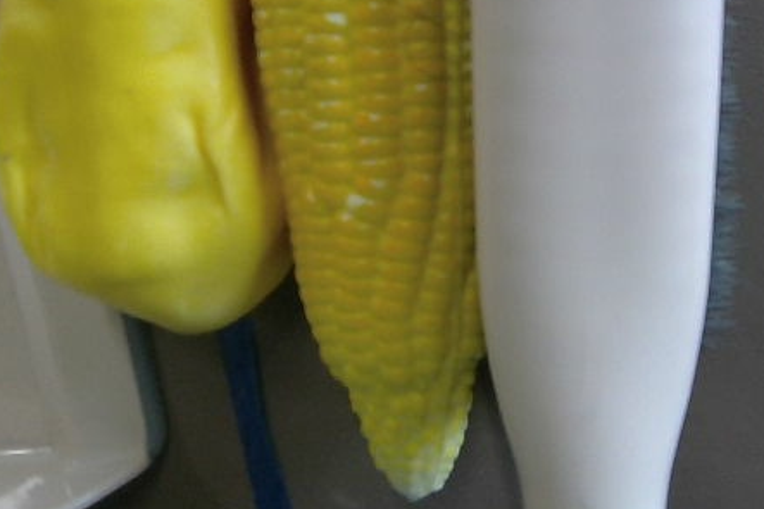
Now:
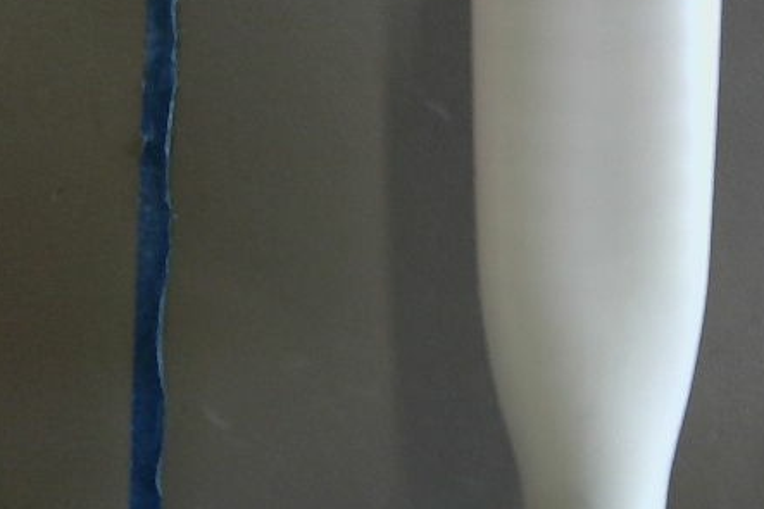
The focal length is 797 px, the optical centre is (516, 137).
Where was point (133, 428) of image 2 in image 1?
out of view
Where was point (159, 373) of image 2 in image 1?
[272, 462]
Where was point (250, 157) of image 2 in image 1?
hidden
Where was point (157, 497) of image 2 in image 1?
out of view
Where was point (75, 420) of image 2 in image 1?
out of view
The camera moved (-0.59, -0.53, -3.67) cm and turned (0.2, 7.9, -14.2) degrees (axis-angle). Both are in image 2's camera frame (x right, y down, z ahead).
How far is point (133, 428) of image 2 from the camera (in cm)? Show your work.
Match in image 1: out of view, so can't triangulate
Depth by eye ~ 23.0 cm
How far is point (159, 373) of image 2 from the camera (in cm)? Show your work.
Match in image 1: (272, 462)
Lens distortion: small
Corrected for the turn = (272, 462) rotated by (-0.2, -7.9, 14.2) degrees = (67, 397)
Shift in x = 67 - 159 = -92 px
Pixels from centre = 67 - 516 = -449 px
Depth = (focal length * move right - pixels from centre * move ahead) / shift = (797 * (-0.59) - (-449) * (-3.67)) / (-92) = (-470.23 - 1647.83) / (-92) = -2118.06 / (-92) = 23.0 cm
